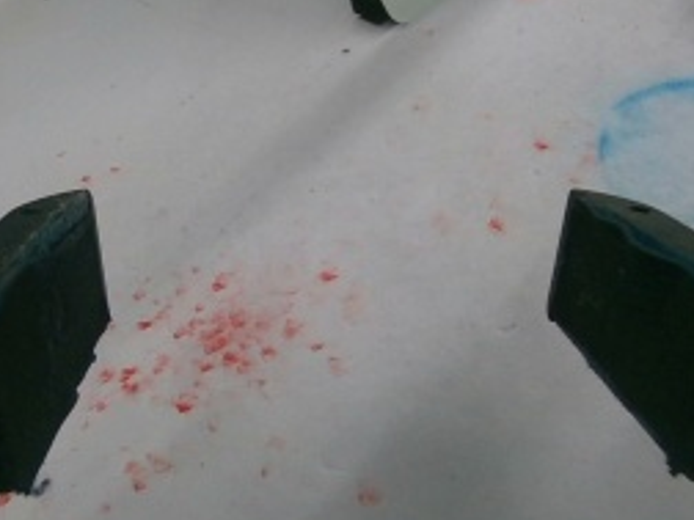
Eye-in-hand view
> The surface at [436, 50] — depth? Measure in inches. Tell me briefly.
I'd estimate 8.1 inches.
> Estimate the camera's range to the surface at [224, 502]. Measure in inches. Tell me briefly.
Maybe 5.3 inches.
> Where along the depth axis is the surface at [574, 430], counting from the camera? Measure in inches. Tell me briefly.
It's 5.0 inches away.
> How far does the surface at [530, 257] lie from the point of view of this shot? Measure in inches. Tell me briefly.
Depth: 6.0 inches.
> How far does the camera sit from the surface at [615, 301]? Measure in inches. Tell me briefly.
3.5 inches.
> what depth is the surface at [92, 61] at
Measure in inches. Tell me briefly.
About 10.3 inches.
